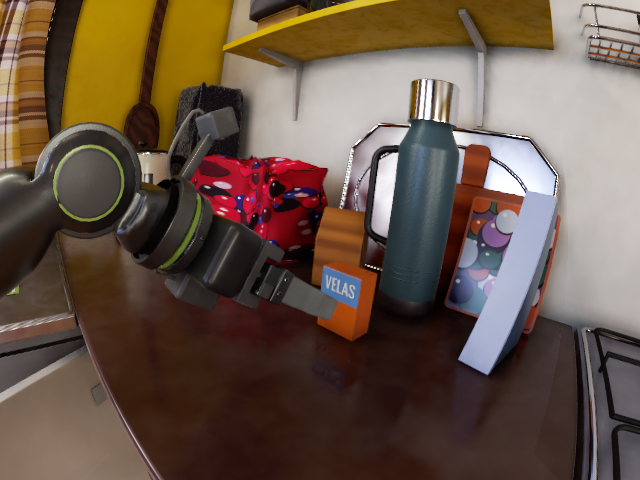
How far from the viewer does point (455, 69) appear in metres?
0.524

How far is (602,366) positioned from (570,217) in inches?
10.51

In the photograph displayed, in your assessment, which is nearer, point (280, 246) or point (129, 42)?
point (280, 246)

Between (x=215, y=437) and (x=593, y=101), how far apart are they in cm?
70.1

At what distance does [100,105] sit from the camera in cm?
74.4

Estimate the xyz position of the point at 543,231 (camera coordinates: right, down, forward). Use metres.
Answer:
(0.277, -0.011, 0.324)

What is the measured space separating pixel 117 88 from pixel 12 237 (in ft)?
3.079

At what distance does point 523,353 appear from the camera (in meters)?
0.355

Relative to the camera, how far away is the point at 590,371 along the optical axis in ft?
0.914

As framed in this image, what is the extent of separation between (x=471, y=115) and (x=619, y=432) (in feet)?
1.836

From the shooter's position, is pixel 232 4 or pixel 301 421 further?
pixel 232 4

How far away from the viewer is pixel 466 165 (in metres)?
0.519

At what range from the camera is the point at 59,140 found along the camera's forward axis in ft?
0.403

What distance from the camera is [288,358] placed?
0.331 m

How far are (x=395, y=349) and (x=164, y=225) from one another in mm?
303

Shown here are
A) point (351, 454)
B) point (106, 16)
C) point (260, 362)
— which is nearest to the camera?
point (351, 454)

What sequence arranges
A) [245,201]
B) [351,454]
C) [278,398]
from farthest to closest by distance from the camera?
[245,201]
[278,398]
[351,454]

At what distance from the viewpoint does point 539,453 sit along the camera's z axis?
18.7 cm

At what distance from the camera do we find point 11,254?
0.112 meters

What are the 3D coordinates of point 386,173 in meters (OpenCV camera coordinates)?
(0.140, -0.140, 0.644)

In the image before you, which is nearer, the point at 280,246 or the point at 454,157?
the point at 454,157

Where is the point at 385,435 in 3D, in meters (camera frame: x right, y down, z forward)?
(0.056, 0.166, 0.229)

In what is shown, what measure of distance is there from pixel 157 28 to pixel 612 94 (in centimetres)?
121.2
